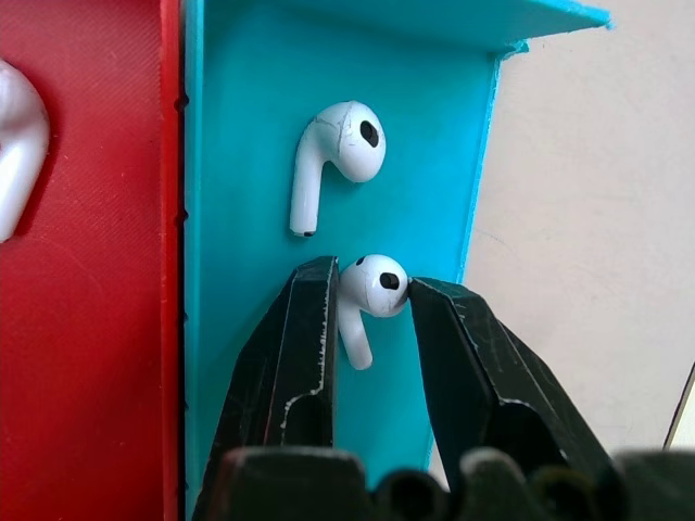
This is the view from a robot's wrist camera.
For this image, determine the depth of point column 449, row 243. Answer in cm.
Seen from the camera, point column 449, row 243 lies at a depth of 11.8 centimeters.

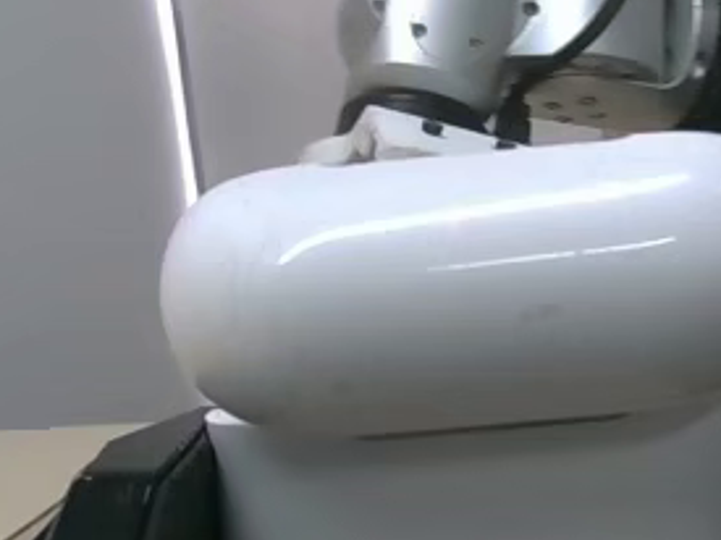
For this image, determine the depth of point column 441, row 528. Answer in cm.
Seen from the camera, point column 441, row 528 lies at a depth of 8.8 centimeters.

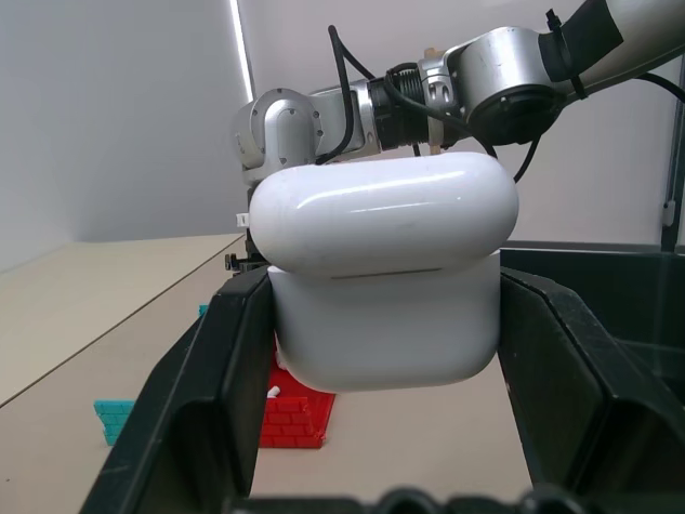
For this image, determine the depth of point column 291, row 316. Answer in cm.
Seen from the camera, point column 291, row 316 lies at a depth of 9.1 centimeters.

